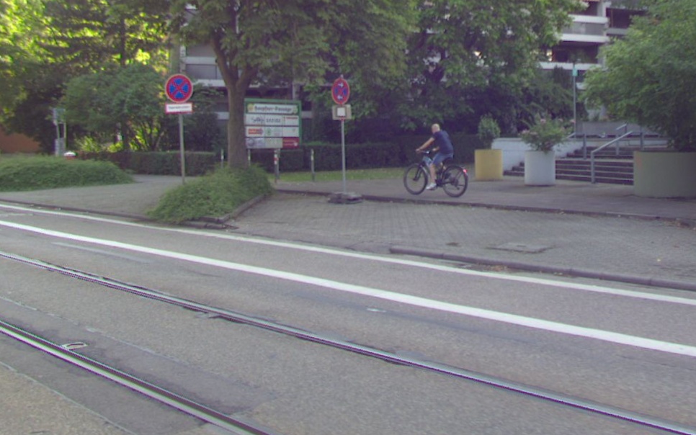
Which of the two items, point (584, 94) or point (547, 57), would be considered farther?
point (584, 94)

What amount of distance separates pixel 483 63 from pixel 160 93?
46.4ft

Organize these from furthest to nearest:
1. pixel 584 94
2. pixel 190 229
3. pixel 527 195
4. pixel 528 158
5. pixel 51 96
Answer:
pixel 51 96
pixel 584 94
pixel 528 158
pixel 527 195
pixel 190 229

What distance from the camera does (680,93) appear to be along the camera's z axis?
560 inches

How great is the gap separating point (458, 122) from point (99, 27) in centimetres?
2143

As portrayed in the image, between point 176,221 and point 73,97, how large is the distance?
95.2ft

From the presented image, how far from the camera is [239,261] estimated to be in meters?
10.3

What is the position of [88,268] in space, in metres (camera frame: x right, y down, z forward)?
(-3.31, 0.61, 9.85)

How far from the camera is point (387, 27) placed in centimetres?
1686

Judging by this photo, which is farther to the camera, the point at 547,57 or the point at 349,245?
the point at 547,57

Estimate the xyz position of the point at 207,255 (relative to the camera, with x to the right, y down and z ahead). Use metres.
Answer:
(-2.04, 0.51, 11.03)

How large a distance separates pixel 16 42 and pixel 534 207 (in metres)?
33.3

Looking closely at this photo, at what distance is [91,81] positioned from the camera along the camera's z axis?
32.7 meters

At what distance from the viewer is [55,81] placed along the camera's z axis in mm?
39308

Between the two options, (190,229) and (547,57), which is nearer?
(190,229)

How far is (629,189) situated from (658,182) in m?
0.93

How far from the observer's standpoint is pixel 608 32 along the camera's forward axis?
39.0 m

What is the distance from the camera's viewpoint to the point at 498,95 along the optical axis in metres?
30.6

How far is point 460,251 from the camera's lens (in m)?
10.3

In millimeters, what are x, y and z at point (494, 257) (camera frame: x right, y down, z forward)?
(1973, 519, 9554)

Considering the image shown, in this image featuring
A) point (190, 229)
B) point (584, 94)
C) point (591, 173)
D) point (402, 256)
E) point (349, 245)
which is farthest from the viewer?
point (584, 94)

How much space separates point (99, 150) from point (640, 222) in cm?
3143

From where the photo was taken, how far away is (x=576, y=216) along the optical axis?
13.6 meters
